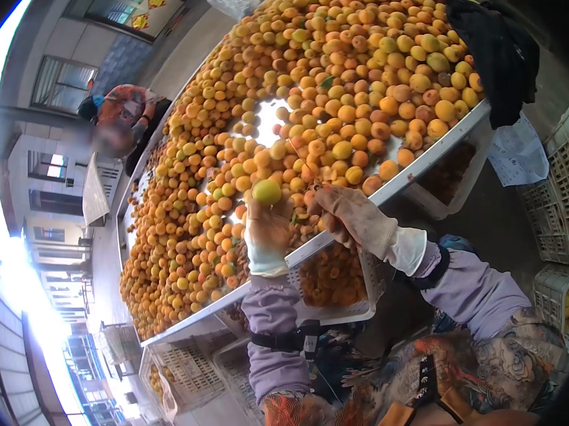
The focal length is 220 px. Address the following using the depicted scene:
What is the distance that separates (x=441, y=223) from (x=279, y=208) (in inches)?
24.54

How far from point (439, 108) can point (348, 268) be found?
56.1cm

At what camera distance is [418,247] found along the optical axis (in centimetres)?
23.3

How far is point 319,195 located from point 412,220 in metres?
0.572

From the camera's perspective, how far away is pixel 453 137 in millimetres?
291

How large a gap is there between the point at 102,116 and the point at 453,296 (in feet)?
5.330

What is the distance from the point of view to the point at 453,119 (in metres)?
0.298

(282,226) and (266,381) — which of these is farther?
(282,226)

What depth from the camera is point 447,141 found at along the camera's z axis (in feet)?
0.983

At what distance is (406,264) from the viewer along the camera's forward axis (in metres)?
0.247

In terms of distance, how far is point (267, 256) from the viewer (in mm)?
346

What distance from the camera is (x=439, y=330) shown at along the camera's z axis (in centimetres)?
32.4

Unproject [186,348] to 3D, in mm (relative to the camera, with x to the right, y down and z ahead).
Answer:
(-476, 670, 846)

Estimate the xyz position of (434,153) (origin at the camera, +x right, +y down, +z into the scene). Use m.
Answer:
(0.270, -0.107, 0.313)

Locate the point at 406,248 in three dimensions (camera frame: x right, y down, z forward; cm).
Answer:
(15.1, 4.3, 23.7)

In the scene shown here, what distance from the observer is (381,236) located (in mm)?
242

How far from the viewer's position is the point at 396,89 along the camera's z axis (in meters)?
0.355

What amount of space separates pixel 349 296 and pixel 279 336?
44.1cm

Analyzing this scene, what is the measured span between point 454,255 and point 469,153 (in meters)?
0.632
